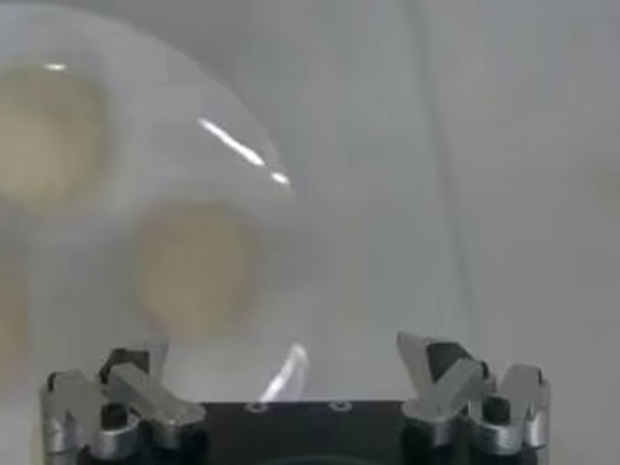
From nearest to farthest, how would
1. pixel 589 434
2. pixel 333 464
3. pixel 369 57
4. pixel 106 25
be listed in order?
pixel 333 464 → pixel 106 25 → pixel 589 434 → pixel 369 57

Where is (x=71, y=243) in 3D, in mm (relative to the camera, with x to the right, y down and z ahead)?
(-139, 7, 327)

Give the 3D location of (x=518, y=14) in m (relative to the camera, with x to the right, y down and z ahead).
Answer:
(0.163, -0.172, 0.467)

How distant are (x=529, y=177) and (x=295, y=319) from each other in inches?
8.71

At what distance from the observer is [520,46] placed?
1.539 feet

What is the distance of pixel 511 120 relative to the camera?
47.9 centimetres

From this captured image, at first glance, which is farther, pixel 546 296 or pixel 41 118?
pixel 546 296

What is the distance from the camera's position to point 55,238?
32.2 cm

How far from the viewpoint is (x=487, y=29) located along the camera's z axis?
486 millimetres

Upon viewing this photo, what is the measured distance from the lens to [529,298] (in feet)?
1.571

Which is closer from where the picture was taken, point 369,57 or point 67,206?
point 67,206

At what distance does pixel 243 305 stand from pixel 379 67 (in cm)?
26.4

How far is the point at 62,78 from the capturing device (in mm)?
343

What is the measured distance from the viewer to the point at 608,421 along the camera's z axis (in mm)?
447

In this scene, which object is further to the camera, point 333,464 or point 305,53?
point 305,53

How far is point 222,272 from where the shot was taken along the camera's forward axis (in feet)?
1.250

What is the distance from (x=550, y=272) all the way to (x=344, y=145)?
18.9 cm

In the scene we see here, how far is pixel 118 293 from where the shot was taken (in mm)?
337

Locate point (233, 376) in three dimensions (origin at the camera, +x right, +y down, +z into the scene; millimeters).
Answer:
(-49, 91, 368)

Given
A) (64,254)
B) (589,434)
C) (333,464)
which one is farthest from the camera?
(589,434)

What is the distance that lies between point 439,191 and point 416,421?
1.288ft

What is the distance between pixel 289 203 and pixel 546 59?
22.7cm
